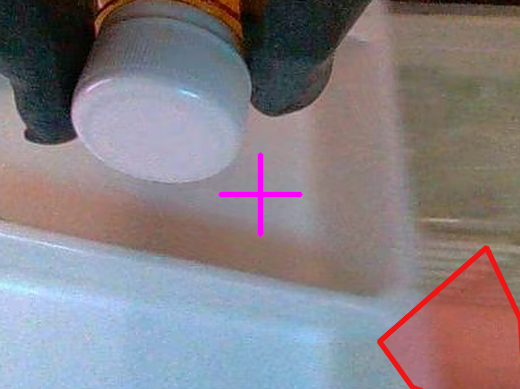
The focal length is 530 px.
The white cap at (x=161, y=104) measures 1.0 inches across.
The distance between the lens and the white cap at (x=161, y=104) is 3.1 inches.
